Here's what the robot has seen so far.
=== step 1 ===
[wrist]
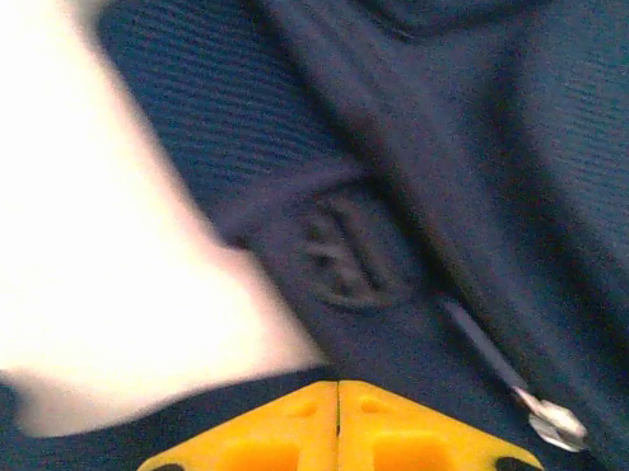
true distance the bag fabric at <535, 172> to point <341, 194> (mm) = 49
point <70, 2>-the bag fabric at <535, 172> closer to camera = bag fabric at <535, 172>
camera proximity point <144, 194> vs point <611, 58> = point <611, 58>
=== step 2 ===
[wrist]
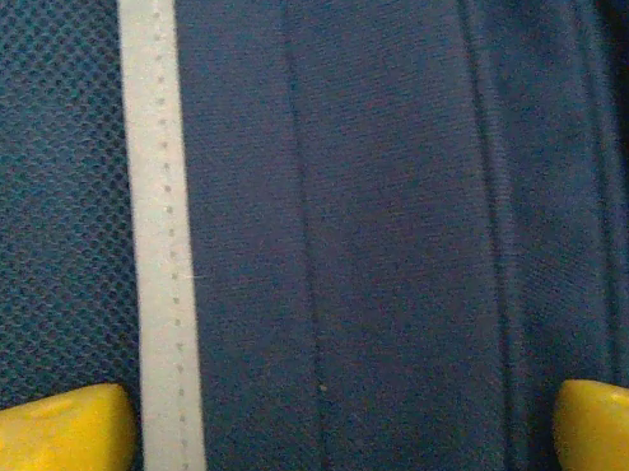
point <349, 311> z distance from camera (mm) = 96
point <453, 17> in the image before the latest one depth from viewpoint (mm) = 131
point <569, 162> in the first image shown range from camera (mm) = 111
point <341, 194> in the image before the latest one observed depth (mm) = 133
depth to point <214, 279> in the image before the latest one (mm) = 158
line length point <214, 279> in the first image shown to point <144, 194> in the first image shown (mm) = 36
